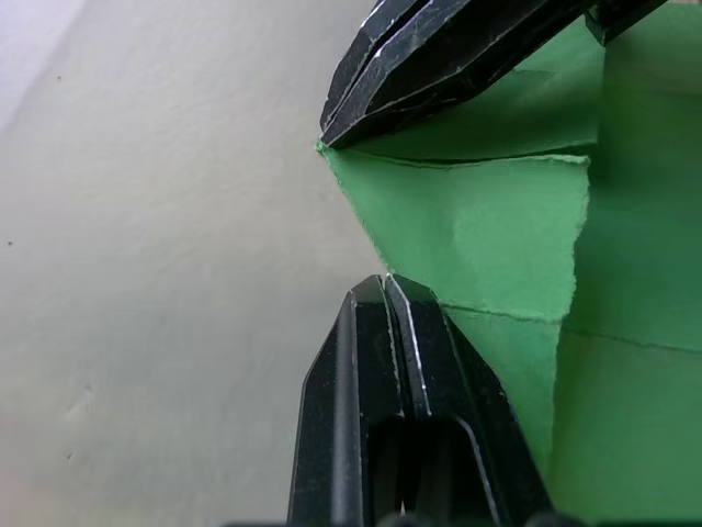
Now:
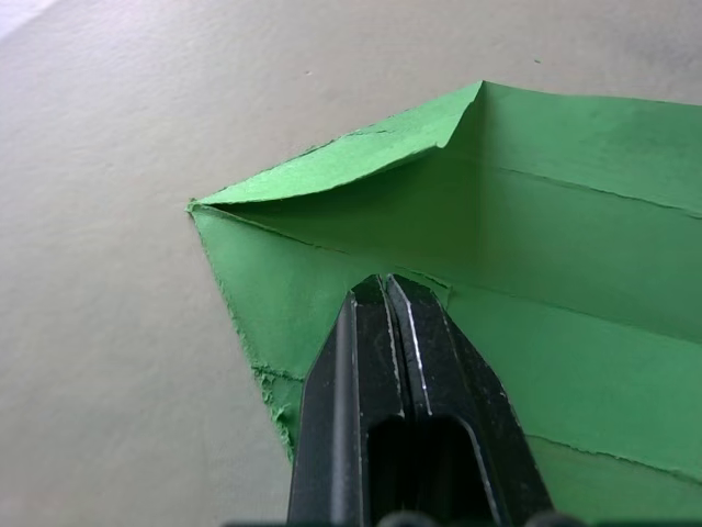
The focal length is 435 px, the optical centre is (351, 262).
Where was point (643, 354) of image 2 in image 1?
out of view
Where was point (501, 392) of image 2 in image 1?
on the gripper
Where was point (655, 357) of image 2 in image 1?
out of view
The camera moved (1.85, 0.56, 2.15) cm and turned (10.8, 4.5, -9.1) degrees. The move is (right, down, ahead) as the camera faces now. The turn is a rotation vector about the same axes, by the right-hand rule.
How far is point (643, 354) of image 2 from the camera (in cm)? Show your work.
Match in image 1: out of view, so can't triangulate
Estimated depth ≈ 9.4 cm
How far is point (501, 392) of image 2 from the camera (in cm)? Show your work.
Match in image 1: it moves with the camera, so can't triangulate
Estimated depth ≈ 6.6 cm
